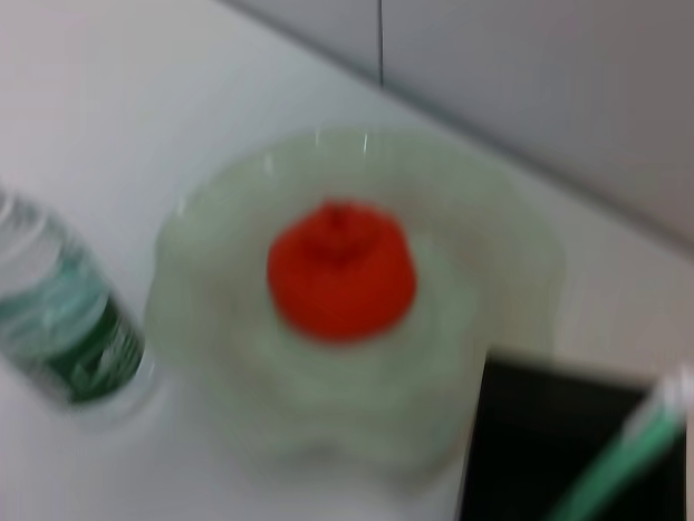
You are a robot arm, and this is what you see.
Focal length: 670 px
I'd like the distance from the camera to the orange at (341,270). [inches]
14.0 in from the camera.
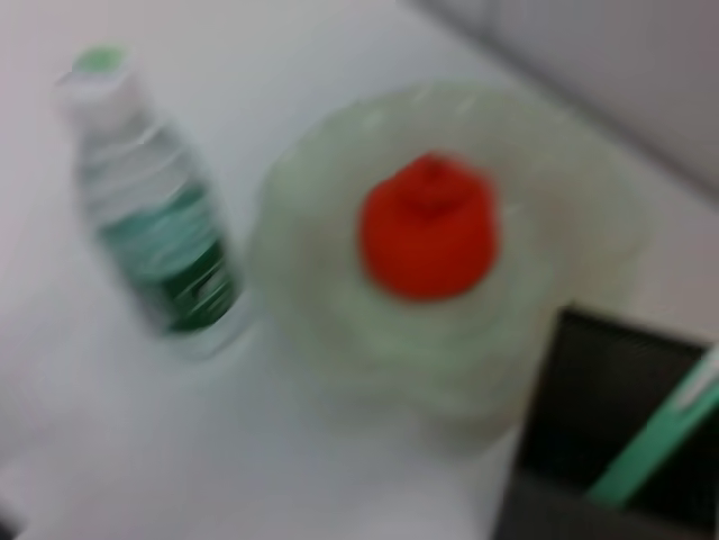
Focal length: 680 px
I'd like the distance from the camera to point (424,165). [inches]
14.8 in from the camera.
